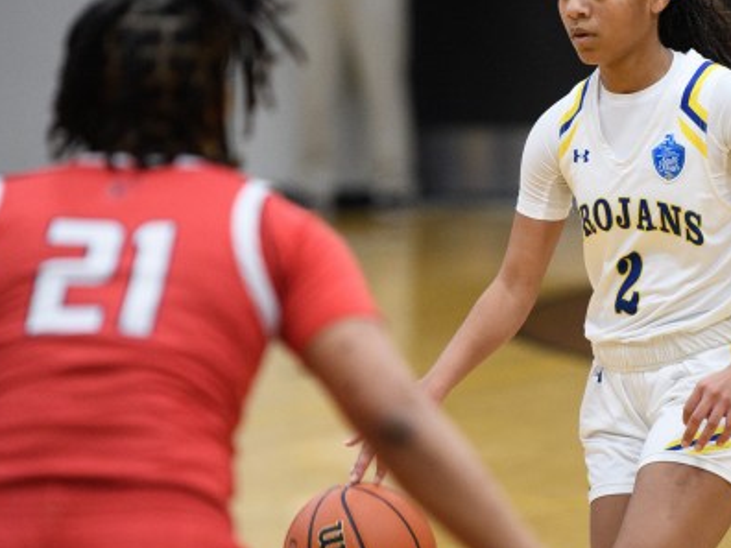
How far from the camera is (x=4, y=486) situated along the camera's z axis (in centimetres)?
513

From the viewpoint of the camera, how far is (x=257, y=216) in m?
5.31

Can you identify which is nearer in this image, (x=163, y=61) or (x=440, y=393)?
(x=163, y=61)

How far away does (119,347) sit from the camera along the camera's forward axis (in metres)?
5.18

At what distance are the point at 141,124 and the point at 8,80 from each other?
28023 mm

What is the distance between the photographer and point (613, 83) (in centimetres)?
866

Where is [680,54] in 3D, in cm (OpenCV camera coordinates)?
(60, -42, 867)

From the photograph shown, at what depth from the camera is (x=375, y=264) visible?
25.6 meters

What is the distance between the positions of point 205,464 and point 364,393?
22 centimetres

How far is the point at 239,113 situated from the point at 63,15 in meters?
2.64

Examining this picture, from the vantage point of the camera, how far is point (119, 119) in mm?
5481

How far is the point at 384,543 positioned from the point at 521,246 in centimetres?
63

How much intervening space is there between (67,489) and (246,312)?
33 cm

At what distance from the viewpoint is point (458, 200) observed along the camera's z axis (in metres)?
32.3

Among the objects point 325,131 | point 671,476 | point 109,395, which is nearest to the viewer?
point 109,395

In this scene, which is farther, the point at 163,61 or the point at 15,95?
the point at 15,95

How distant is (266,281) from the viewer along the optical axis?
5266 mm

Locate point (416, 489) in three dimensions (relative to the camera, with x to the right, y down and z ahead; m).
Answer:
(0.06, 0.24, 5.11)

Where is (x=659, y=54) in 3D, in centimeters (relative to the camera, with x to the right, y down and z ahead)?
(56, -42, 859)

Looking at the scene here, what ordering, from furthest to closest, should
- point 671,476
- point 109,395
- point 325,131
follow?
1. point 325,131
2. point 671,476
3. point 109,395

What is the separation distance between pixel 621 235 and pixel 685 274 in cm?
17

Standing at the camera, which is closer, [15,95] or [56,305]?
[56,305]

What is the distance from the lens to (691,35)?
884 centimetres
